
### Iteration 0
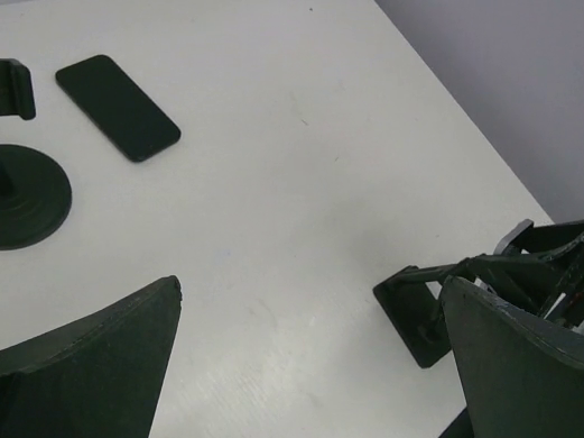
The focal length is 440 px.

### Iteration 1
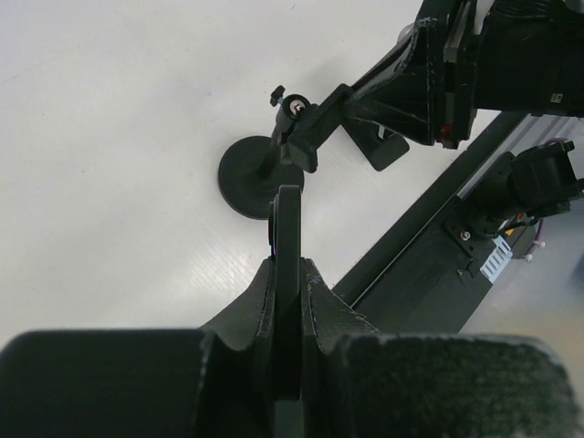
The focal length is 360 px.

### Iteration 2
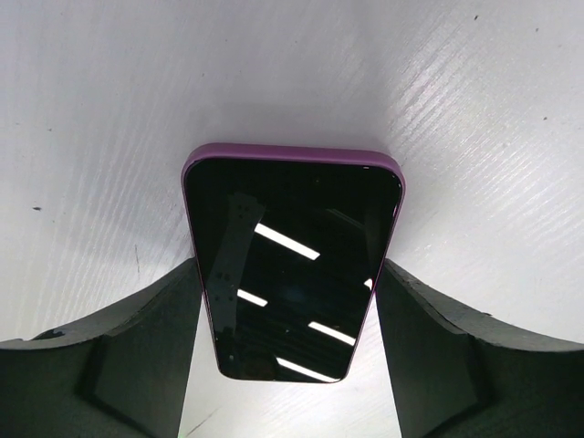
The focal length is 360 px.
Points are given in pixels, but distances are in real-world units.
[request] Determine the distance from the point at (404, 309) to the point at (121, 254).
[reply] 113 millimeters
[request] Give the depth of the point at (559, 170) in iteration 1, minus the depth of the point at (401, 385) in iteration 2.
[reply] 304 millimeters
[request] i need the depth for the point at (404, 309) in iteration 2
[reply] 109 millimeters
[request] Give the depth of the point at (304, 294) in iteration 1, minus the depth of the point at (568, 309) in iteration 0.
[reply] -229 millimeters
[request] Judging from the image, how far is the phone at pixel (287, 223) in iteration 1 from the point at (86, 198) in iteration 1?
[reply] 369 millimeters
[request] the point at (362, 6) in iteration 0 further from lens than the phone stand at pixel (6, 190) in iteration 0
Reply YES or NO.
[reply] YES
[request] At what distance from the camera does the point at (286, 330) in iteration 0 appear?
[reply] 475 millimeters
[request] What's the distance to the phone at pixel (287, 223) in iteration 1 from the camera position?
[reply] 119 millimeters
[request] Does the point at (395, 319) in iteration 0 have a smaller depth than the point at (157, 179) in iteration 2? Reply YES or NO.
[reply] NO
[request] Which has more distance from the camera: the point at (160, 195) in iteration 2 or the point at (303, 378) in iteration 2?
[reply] the point at (303, 378) in iteration 2
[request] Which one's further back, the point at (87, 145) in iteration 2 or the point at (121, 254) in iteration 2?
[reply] the point at (121, 254) in iteration 2
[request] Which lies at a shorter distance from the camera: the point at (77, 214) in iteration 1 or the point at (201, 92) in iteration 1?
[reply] the point at (77, 214) in iteration 1
